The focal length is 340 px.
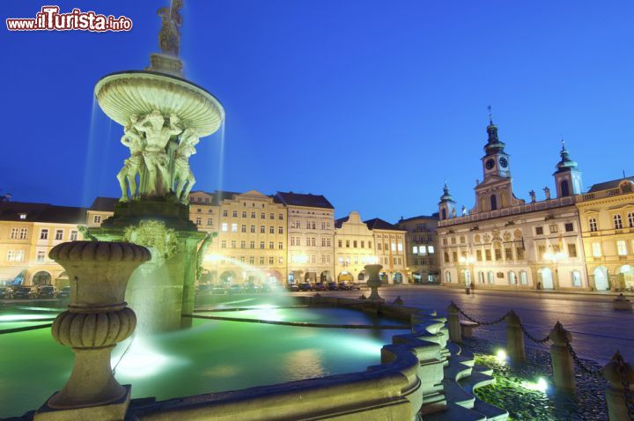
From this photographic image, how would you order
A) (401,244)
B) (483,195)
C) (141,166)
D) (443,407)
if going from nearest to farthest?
(443,407)
(141,166)
(483,195)
(401,244)

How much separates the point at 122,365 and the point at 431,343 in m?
4.12

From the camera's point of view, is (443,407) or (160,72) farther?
(160,72)

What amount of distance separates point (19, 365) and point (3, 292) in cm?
2762

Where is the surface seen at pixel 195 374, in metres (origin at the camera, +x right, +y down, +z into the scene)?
(-1.49, 2.02, 4.12)

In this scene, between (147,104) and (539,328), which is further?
(539,328)

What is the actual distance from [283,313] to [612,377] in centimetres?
785

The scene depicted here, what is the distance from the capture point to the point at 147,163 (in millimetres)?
8188

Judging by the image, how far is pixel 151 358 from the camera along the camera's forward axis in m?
5.00

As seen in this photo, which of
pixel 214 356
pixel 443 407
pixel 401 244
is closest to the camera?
pixel 443 407

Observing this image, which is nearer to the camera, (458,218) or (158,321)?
(158,321)

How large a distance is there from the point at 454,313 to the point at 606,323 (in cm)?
1025

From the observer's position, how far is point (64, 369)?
436cm

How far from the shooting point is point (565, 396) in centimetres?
571

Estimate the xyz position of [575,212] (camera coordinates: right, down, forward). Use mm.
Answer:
(31531, 269, 41000)

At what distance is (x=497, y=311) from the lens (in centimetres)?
1986

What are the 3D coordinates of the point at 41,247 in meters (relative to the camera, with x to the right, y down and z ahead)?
(-34.54, 4.59, 42.19)

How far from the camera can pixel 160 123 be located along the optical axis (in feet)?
26.8

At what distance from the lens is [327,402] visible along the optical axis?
2.66m

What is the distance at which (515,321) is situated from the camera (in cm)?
817

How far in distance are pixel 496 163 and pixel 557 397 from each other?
5315 cm

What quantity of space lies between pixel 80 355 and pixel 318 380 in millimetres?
1808

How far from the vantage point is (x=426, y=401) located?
4.11 m
